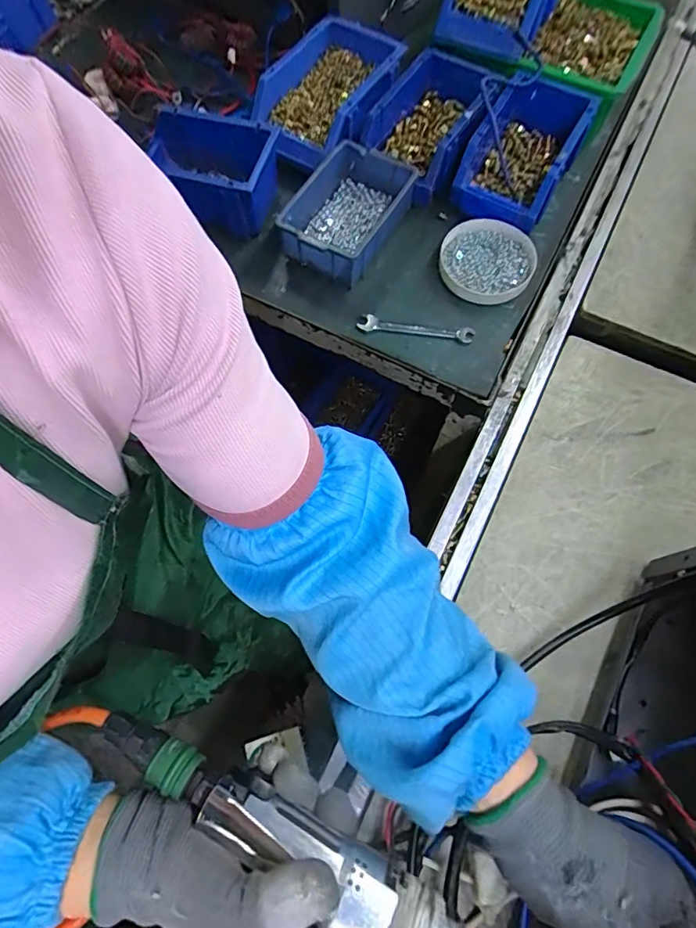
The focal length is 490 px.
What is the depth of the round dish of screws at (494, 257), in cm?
55.4
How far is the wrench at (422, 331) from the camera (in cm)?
52.9
